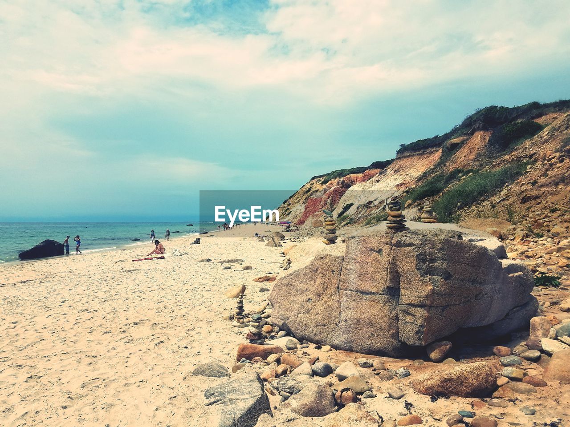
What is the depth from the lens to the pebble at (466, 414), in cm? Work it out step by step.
Opposite edges: (457, 412), (474, 415)
Actual size across the line of sight ≈ 20.7 cm
Size in the image = √((474 - 457)² + (415 - 412)²) = 17 px
Focal length ≈ 310 px
Depth = focal length · actual size / size in the image = 310 · 20.7 / 17 = 377.5 cm
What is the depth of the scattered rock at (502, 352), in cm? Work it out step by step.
Opposite edges: (492, 350), (512, 352)
Actual size across the line of sight ≈ 32.8 cm
Size in the image = √((512 - 492)² + (352 - 350)²) = 20 px
Depth = focal length · actual size / size in the image = 310 · 32.8 / 20 = 508.4 cm
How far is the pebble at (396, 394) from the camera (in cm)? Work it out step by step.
Opposite edges: (387, 393), (404, 393)
Actual size across the line of sight ≈ 25.4 cm
Size in the image = 404 - 387 = 17 px
Depth = focal length · actual size / size in the image = 310 · 25.4 / 17 = 463.2 cm
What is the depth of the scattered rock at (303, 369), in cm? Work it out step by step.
Opposite edges: (291, 372), (313, 373)
Actual size across the line of sight ≈ 38.8 cm
Size in the image = √((313 - 291)² + (373 - 372)²) = 22 px
Depth = focal length · actual size / size in the image = 310 · 38.8 / 22 = 546.7 cm
